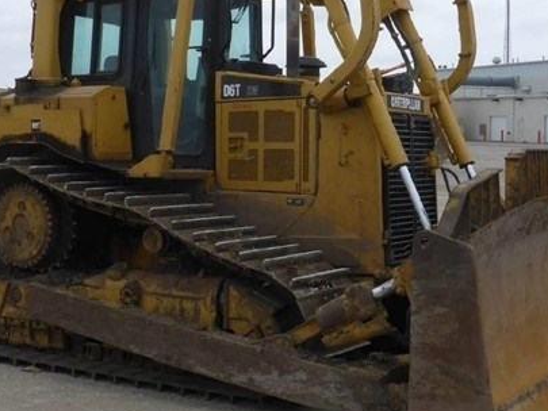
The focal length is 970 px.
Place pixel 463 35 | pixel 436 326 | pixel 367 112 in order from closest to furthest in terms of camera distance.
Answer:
pixel 436 326, pixel 367 112, pixel 463 35

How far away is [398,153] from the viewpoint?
6.33m

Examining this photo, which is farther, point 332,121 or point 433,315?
point 332,121

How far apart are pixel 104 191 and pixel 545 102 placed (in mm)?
47127

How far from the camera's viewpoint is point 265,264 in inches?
249

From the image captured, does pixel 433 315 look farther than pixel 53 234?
No

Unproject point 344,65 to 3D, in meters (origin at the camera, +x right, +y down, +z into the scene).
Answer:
(0.45, -0.90, 6.19)

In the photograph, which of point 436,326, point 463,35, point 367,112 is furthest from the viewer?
point 463,35

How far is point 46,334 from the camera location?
753cm

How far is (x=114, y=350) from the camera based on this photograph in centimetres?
716

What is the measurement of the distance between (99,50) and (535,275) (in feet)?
12.6

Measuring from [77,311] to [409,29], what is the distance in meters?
3.37

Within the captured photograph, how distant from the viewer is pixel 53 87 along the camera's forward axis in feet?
26.0

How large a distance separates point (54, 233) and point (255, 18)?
2.34 metres

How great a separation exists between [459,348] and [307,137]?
222 centimetres

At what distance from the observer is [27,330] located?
759cm

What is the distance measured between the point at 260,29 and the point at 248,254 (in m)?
2.26

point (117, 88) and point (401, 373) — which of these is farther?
point (117, 88)

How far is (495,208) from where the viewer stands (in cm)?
563

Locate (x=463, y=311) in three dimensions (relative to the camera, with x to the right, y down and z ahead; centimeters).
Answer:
(101, 56, 518)

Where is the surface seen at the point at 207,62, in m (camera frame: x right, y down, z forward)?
(-0.50, -1.08, 7.29)

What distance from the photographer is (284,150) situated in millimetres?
6990

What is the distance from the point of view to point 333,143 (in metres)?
6.75
